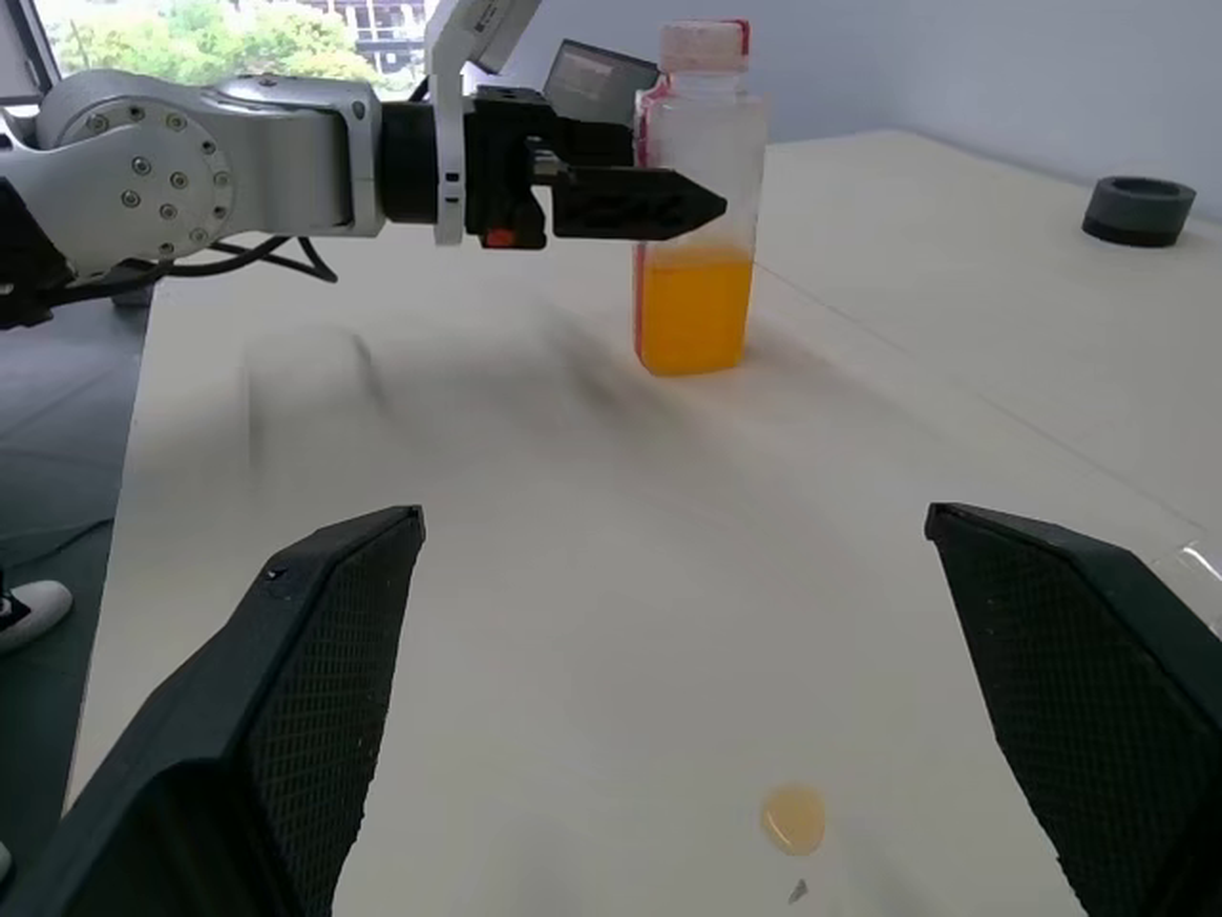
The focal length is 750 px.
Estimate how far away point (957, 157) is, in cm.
76.2
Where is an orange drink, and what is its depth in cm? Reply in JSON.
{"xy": [697, 316], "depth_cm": 37.8}
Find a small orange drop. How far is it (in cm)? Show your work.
Location: (793, 820)
Edge pixels: (793, 784), (793, 854)
Apparent size = 854 - 784 = 70 px
True size ≈ 1.8 cm
Distance from the camera = focal length * true size / apparent size = 750 * 1.8 / 70 = 19.3 cm
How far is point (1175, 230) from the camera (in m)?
0.541
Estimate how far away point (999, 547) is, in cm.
8.7
